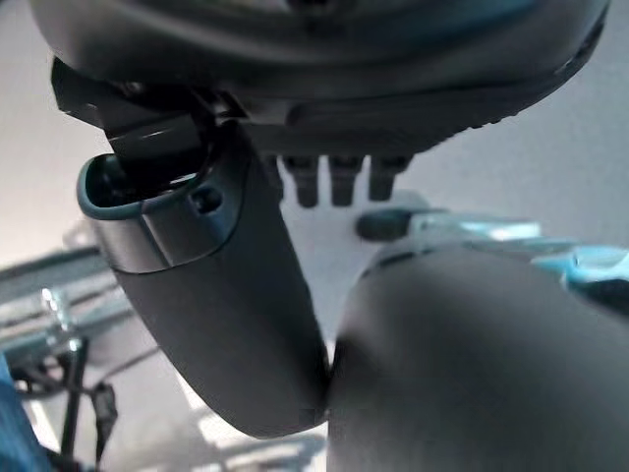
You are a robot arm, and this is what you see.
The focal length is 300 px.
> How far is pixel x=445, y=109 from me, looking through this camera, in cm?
Roughly 6.5cm from the viewpoint.
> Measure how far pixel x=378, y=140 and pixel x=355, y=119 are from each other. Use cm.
Roughly 1.7cm.
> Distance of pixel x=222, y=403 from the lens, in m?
Roughly 0.077m.
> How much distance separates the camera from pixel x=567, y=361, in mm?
It's about 79mm away.
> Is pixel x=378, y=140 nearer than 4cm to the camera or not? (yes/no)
No.
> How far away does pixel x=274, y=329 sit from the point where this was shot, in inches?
Depth: 2.8in.
